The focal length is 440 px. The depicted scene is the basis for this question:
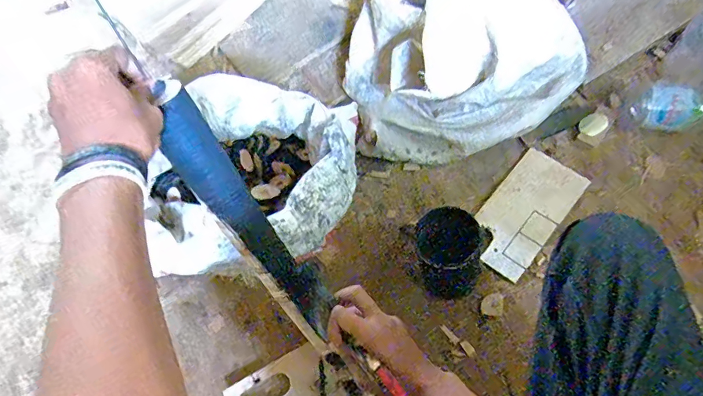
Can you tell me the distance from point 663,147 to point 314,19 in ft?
2.685

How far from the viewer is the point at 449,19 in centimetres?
80.6

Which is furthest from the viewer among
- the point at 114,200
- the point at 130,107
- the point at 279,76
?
the point at 279,76

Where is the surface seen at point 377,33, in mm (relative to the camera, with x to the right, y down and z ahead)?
(58, -347, 952)

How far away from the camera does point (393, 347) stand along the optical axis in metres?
0.467

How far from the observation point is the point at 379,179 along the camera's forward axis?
2.902 feet

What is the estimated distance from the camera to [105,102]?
0.329 metres

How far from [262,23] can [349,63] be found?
11.09 inches

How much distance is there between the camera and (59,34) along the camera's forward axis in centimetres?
119.9

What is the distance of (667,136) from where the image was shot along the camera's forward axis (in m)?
0.805

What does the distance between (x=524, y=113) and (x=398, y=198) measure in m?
0.287

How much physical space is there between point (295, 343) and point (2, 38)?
1.141 meters

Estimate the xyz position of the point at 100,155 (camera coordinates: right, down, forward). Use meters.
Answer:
(-0.165, -0.027, 0.303)

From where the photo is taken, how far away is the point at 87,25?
1.206 m

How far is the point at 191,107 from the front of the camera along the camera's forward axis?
43.4 cm

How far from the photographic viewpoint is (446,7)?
0.809 meters

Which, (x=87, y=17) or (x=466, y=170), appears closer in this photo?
(x=466, y=170)

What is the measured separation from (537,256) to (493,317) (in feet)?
0.445

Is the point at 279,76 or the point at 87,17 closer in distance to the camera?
the point at 279,76

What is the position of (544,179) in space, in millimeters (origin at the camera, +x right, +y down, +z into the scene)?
(374, -36, 824)

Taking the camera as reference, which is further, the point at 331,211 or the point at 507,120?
the point at 507,120

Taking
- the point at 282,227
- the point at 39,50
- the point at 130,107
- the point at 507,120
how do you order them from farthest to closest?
the point at 39,50 → the point at 507,120 → the point at 282,227 → the point at 130,107

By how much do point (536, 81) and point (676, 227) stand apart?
36.7 cm
